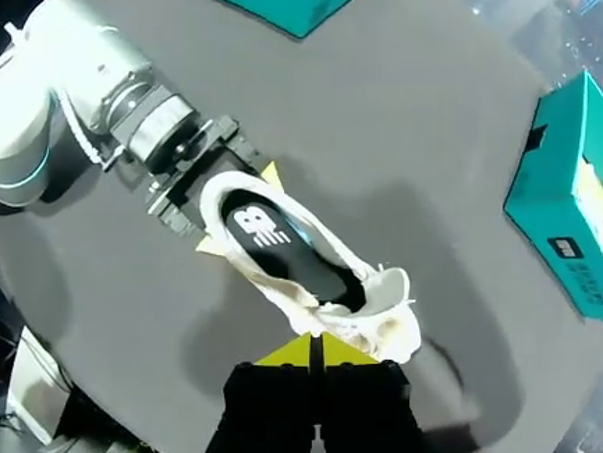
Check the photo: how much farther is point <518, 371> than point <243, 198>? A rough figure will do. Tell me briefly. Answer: My estimate is 60mm.
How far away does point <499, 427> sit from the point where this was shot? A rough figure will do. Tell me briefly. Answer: Its depth is about 356mm.
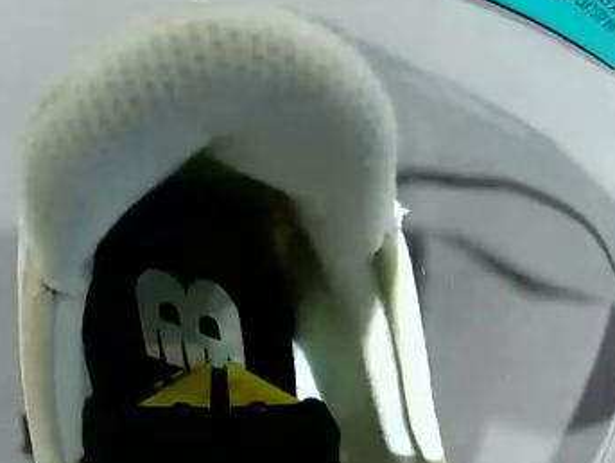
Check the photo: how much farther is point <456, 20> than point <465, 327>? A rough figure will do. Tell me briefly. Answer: My estimate is 43mm.
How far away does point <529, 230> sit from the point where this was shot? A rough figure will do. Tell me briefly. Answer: Its depth is about 212mm.
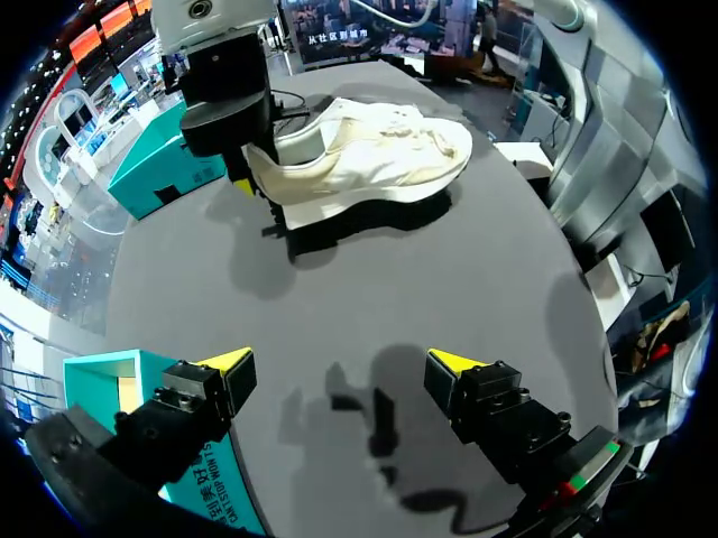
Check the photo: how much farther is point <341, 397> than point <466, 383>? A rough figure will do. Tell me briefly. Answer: My estimate is 171mm.
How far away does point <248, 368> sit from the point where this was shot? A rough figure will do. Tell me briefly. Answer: Its depth is about 101mm.
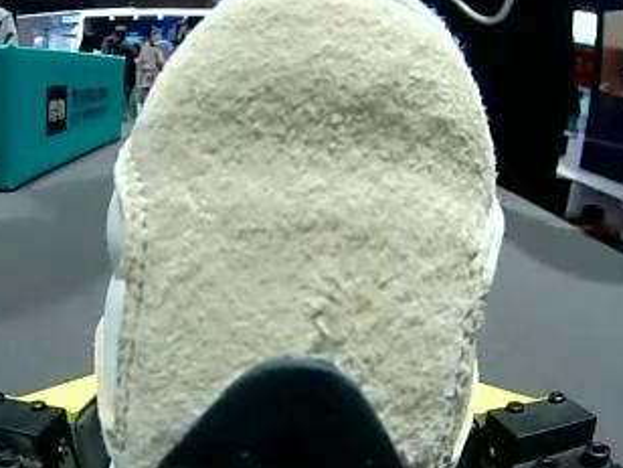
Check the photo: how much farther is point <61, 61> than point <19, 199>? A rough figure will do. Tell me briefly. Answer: My estimate is 80mm.
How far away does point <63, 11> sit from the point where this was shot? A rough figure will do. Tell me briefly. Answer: Its depth is about 4038mm.
